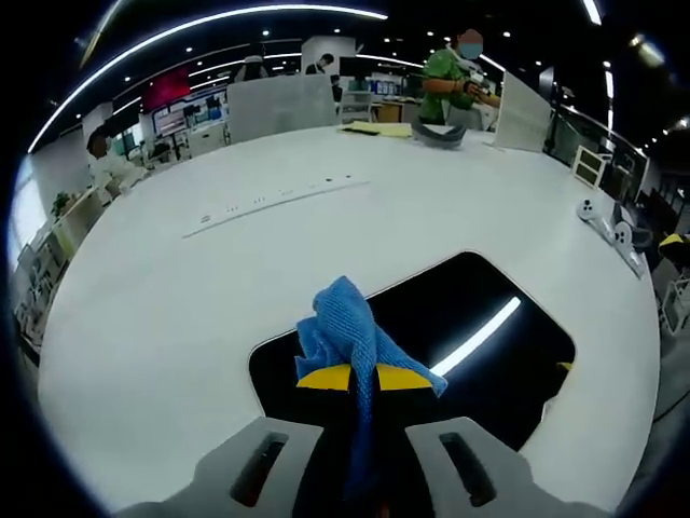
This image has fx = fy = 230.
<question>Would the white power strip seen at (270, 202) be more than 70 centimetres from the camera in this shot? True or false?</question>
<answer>False</answer>
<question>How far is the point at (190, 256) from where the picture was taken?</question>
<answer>By my estimate, the point at (190, 256) is 21.4 centimetres from the camera.</answer>
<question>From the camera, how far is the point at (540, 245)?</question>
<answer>By my estimate, the point at (540, 245) is 23.8 centimetres from the camera.</answer>
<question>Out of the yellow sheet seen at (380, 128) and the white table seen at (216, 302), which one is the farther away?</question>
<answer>From the camera's viewpoint, the farther of the yellow sheet seen at (380, 128) and the white table seen at (216, 302) is the yellow sheet.</answer>
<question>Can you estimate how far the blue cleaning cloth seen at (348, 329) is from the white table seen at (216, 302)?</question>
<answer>From the white table seen at (216, 302) to the blue cleaning cloth seen at (348, 329) it is 13.0 centimetres.</answer>
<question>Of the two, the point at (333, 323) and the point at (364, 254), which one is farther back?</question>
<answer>Looking at the point at (333, 323) and the point at (364, 254), the one further back is the point at (364, 254).</answer>
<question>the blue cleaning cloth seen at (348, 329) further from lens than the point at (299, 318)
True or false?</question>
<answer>False</answer>
